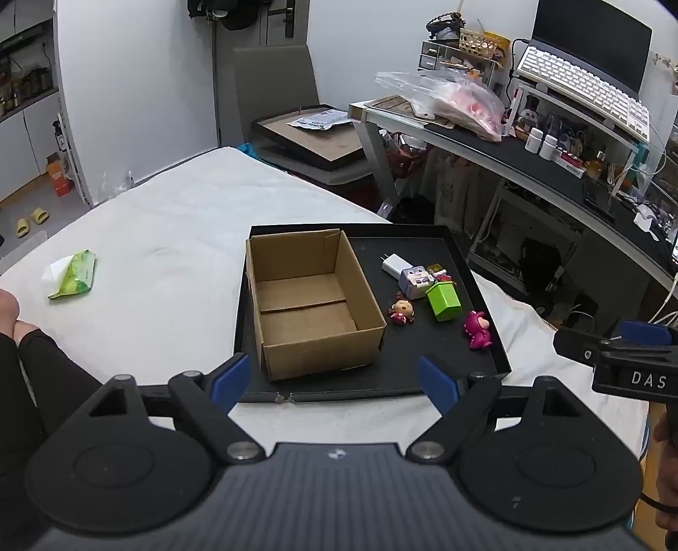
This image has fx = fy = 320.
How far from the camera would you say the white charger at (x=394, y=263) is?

Depth: 553 mm.

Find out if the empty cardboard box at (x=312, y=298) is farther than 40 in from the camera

no

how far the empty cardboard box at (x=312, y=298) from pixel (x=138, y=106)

approx 1568 mm

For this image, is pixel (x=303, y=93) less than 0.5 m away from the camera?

no

